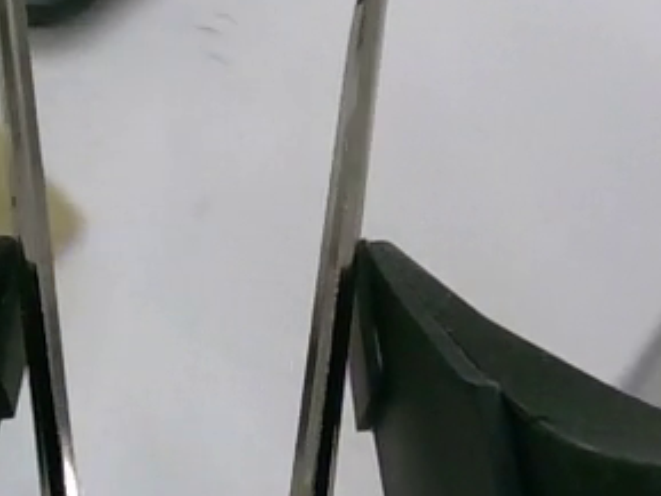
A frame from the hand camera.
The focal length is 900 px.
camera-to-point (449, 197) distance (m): 0.482
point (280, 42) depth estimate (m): 0.444
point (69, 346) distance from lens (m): 0.386
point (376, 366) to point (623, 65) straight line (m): 0.461
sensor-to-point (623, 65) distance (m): 0.546
